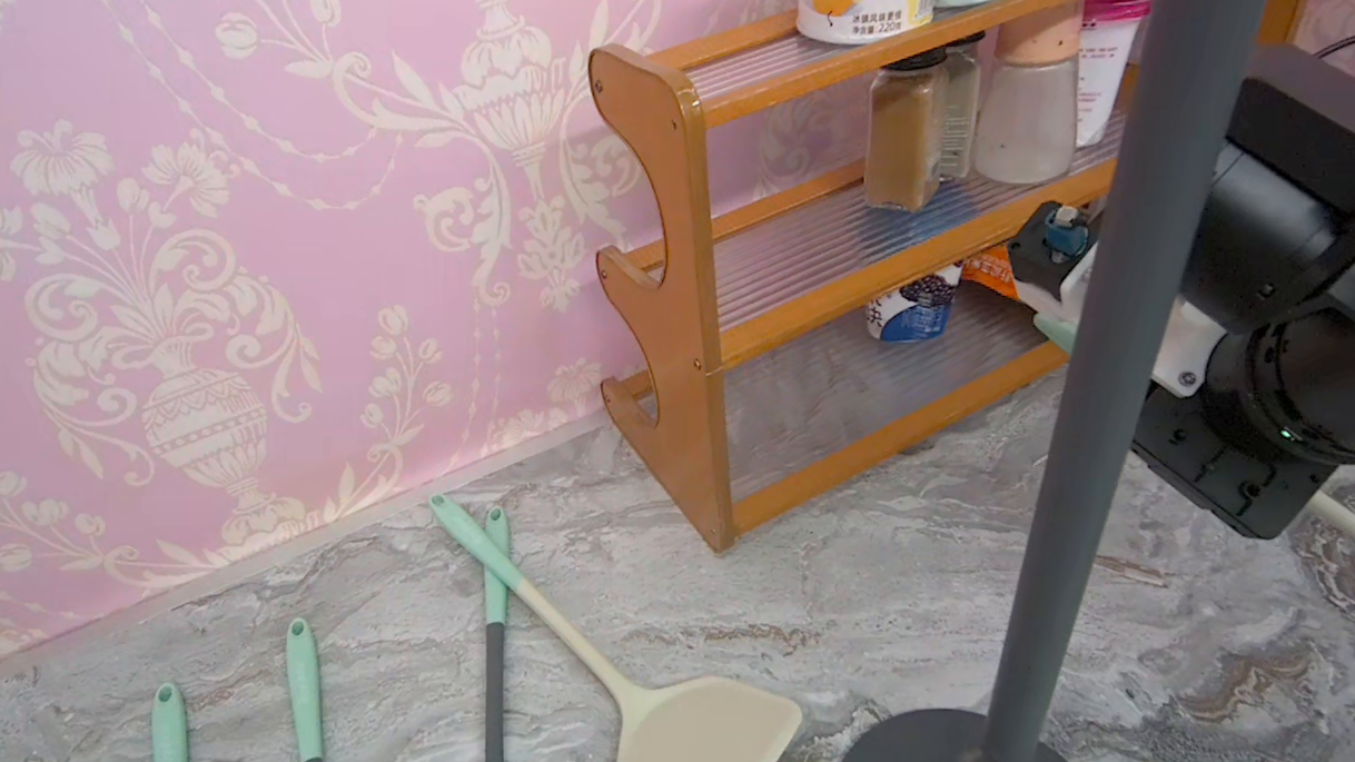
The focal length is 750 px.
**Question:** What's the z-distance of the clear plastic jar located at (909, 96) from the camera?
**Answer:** 49.0 cm

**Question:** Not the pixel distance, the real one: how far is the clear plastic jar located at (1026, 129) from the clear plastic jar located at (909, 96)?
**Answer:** 9.8 cm

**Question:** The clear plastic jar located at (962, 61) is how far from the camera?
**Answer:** 50.6 cm

